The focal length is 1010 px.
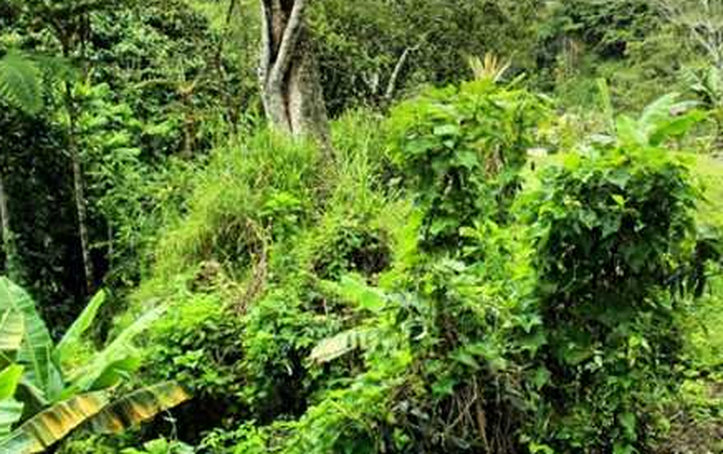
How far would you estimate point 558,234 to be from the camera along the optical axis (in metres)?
6.18

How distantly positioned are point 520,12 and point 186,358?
19088 millimetres

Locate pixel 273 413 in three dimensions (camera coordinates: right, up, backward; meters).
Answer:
(-0.69, -1.50, -8.55)

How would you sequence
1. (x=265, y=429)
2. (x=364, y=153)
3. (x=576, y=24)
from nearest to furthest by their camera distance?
(x=265, y=429), (x=364, y=153), (x=576, y=24)

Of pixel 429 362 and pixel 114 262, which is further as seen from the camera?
pixel 114 262

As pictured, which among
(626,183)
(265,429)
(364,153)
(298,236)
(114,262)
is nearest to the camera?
(626,183)

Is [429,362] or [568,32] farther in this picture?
[568,32]

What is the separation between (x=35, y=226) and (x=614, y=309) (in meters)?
11.6

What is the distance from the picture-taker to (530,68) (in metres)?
29.9

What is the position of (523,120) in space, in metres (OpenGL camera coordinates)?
(1.18, 0.77, -7.26)

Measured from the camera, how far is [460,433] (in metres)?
6.34

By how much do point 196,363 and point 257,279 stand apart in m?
1.42

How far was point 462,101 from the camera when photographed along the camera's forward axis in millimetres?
6893

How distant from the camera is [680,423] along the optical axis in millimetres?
7304

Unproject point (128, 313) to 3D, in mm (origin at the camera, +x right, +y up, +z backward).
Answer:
(-2578, -951, -11866)

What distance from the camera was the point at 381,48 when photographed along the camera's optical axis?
76.5 feet

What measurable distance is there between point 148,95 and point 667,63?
2395 centimetres

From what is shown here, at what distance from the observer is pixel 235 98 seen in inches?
738

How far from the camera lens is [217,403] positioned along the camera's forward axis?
29.0 feet

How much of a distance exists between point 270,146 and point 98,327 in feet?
11.4

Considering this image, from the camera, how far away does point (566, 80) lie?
127ft

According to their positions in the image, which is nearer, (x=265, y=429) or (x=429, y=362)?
(x=429, y=362)

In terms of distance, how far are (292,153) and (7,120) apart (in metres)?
5.40
